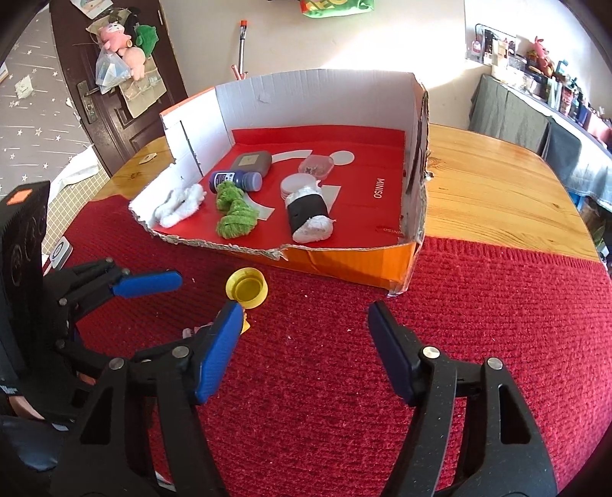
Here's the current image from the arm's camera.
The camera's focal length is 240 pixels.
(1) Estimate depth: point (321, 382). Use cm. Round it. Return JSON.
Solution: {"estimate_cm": 12}
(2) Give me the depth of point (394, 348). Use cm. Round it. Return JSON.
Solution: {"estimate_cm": 8}
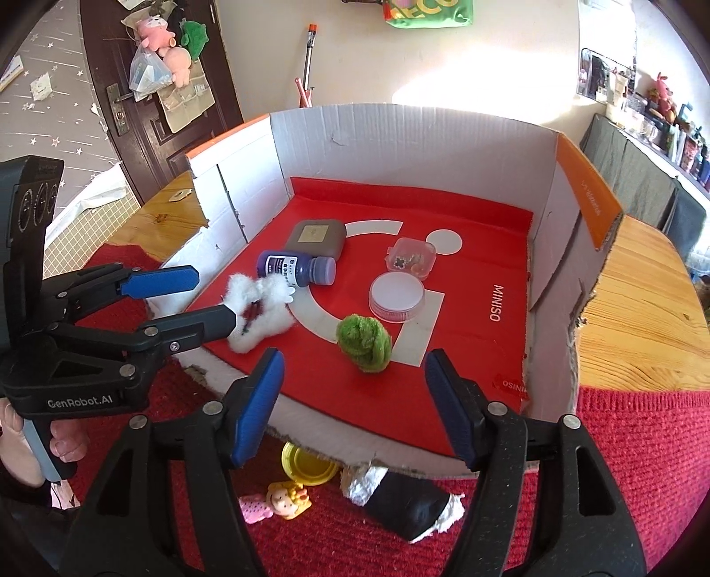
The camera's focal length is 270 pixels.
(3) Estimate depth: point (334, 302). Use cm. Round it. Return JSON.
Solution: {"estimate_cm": 20}
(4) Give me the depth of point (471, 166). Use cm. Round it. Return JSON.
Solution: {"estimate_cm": 20}
